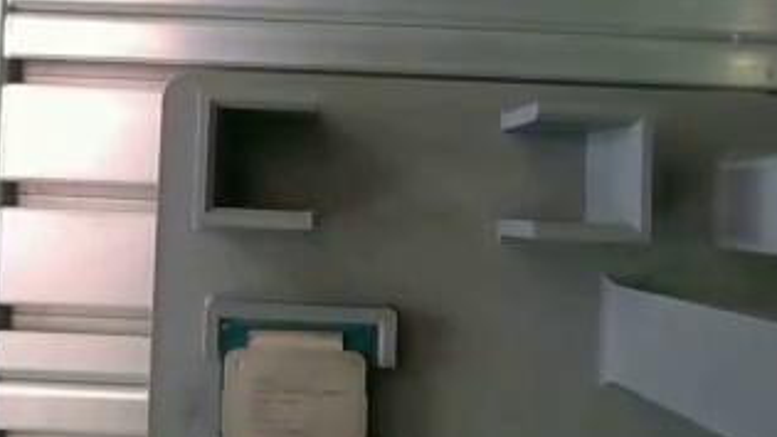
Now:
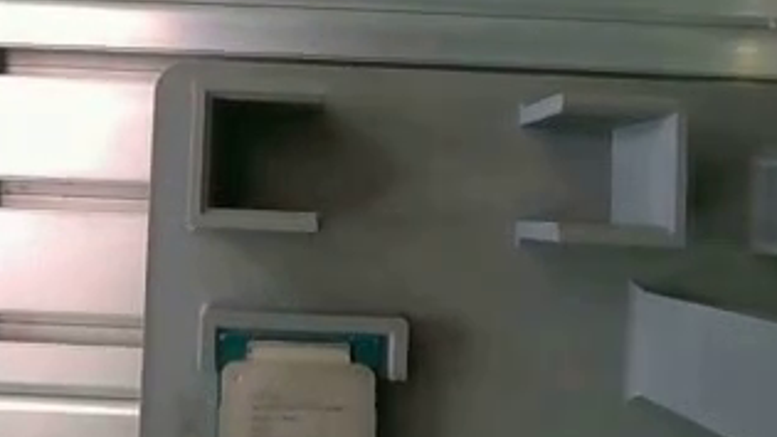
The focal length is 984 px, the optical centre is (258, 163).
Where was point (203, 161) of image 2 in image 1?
[208, 165]
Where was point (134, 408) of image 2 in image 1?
[143, 393]
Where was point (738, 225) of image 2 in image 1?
[703, 224]
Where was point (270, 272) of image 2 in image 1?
[269, 267]
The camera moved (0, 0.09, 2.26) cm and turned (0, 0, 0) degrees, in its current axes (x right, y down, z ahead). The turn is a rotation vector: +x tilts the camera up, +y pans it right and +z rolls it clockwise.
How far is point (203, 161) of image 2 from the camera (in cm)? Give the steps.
Same point in image 1: (208, 165)
Lens distortion: small
Corrected for the turn = (208, 165) rotated by (0, 0, 0) degrees = (208, 165)
Shift in x = 208 − 203 = 5 px, too small to triangulate
Depth ≈ 24.6 cm
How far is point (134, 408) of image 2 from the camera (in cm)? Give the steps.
Same point in image 1: (143, 393)
Lens distortion: small
Corrected for the turn = (143, 393) rotated by (0, 0, 0) degrees = (143, 393)
Shift in y = 393 − 408 = -15 px
Pixels from centre = 393 − 163 = 230 px
Depth = (focal length × move down − pixels from centre × move ahead) ÷ shift = (984 × 0.09 − 230 × 2.26) ÷ (-15) = (88.56 − 519.8) ÷ (-15) = -431.24 ÷ (-15) = 28.7 cm
